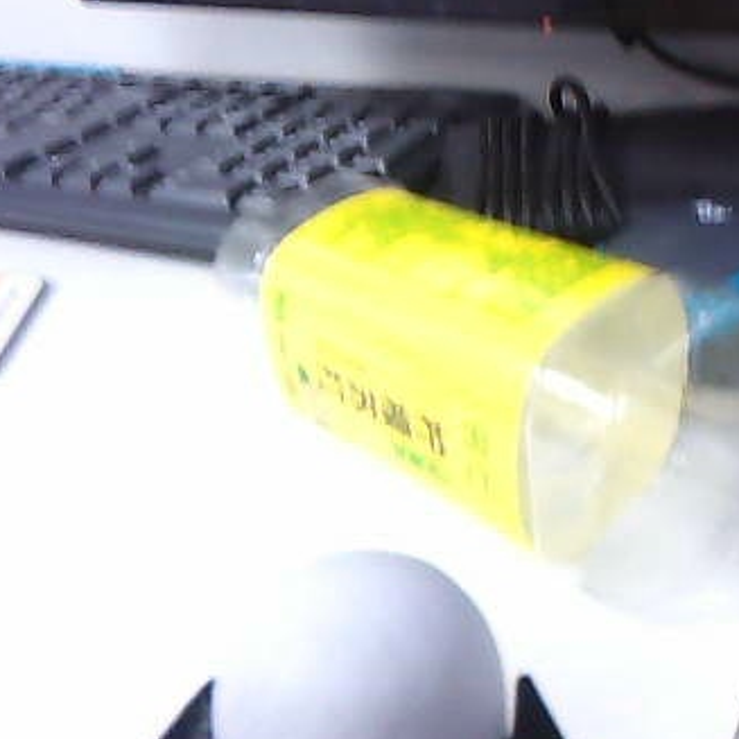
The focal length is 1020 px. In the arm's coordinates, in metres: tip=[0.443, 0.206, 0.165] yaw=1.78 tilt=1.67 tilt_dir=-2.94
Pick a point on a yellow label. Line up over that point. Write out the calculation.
Yellow label: pixel (419, 310)
Going straight down, the gripper lands at: (377, 694)
Gap right in the picture ~ -0.008 m (measured in the arm's xy plane; from this camera angle, the point appears right of the landing spot)
Gap up in the picture ~ 0.123 m
Picture right, in the arm's axes = (cos(yaw), sin(yaw)) = (cos(1.78), sin(1.78)) = (-0.208, 0.978)
Picture up, in the arm's axes = (-sin(yaw), cos(yaw)) = (-0.978, -0.208)
Move = gap right * picture right + gap up * picture up = -0.008 * (-0.208, 0.978) + 0.123 * (-0.978, -0.208) = (-0.119, -0.033) m
New position = tip + move = (0.443, 0.206) + (-0.119, -0.033) = (0.324, 0.173) m
Length of the move = sqrt((-0.119)**2 + (-0.033)**2) = 0.123 m
Lined up before moving (within 0.02 m)? 0.123 >= 0.02, so no
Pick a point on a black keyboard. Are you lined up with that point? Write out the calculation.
Black keyboard: pixel (77, 152)
Going straight down, the gripper lands at: (377, 694)
Gap right in the picture ~ -0.156 m
Gap up in the picture ~ 0.311 m
Picture right, in the arm's axes = (cos(yaw), sin(yaw)) = (cos(1.78), sin(1.78)) = (-0.208, 0.978)
Picture up, in the arm's axes = (-sin(yaw), cos(yaw)) = (-0.978, -0.208)
Move = gap right * picture right + gap up * picture up = -0.156 * (-0.208, 0.978) + 0.311 * (-0.978, -0.208) = (-0.272, -0.217) m
New position = tip + move = (0.443, 0.206) + (-0.272, -0.217) = (0.171, -0.011) m
Length of the move = sqrt((-0.272)**2 + (-0.217)**2) = 0.348 m
Lined up (within 0.02 m)? 0.348 >= 0.02, so no
